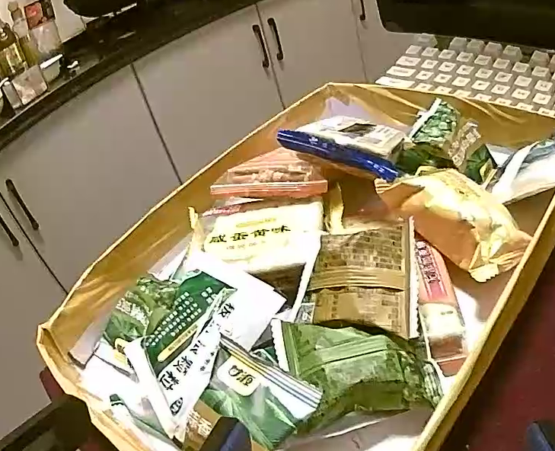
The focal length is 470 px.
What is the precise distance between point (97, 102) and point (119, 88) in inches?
2.25

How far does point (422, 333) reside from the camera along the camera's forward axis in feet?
0.636

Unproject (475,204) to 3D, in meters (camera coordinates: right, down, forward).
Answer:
(0.100, -0.013, 0.226)

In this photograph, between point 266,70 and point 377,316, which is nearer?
point 377,316

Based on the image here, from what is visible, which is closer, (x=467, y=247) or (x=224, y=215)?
(x=467, y=247)

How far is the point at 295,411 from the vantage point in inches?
6.33

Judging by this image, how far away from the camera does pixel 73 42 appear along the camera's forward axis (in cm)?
116.1

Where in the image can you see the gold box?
[514, 273]

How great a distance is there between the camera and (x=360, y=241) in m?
0.199

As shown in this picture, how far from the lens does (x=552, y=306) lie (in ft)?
0.700

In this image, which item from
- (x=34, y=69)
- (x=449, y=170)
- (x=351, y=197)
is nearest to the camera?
(x=449, y=170)

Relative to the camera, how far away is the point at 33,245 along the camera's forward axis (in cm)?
89.6

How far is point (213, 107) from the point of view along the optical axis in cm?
114.0

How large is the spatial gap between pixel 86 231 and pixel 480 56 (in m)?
0.861

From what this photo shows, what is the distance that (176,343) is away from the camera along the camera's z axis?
0.699ft

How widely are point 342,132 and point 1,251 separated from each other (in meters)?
0.838

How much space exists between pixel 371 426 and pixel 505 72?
1.073 ft

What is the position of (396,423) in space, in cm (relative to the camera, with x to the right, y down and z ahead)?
(5.0, 8.6, 18.7)
